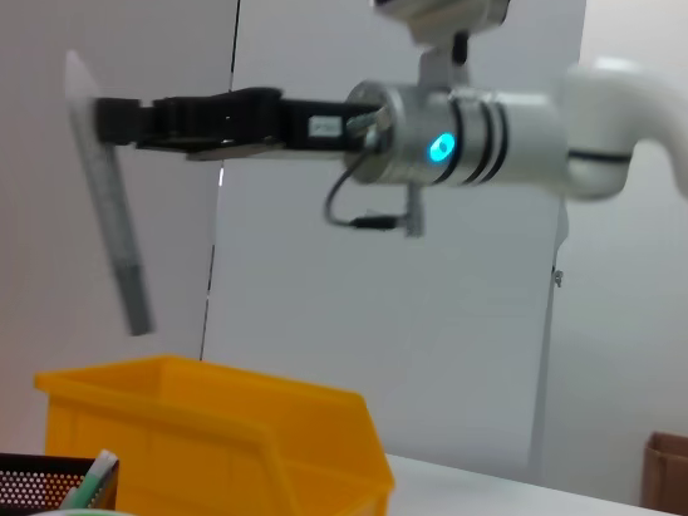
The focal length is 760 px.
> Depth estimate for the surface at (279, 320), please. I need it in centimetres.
About 92.3 cm.
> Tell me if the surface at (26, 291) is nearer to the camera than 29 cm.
Nope.
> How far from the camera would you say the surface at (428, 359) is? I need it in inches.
About 34.5 in.
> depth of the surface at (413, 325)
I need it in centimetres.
About 88.1 cm.
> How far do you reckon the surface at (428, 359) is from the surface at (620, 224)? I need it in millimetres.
About 1903 mm.
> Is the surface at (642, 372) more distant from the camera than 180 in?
Nope.
